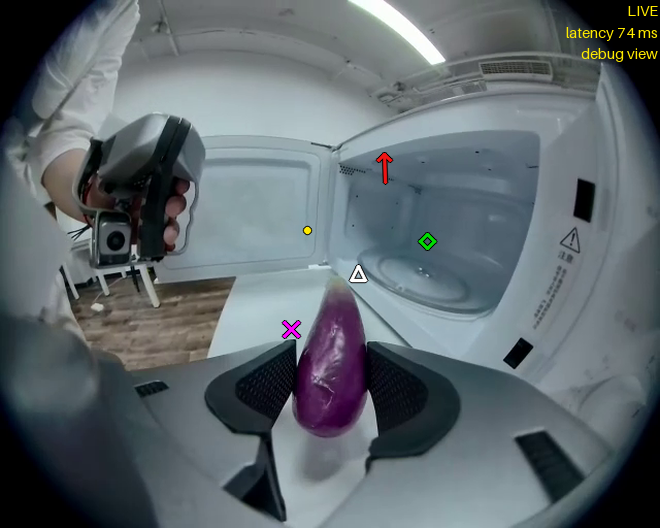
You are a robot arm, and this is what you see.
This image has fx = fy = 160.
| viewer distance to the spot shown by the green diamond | 39.1 cm |
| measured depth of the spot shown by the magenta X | 19.1 cm |
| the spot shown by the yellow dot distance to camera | 30.3 cm |
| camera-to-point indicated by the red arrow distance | 18.2 cm |
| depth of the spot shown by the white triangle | 24.7 cm |
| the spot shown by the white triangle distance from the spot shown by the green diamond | 27.8 cm |
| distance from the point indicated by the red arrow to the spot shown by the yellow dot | 19.0 cm |
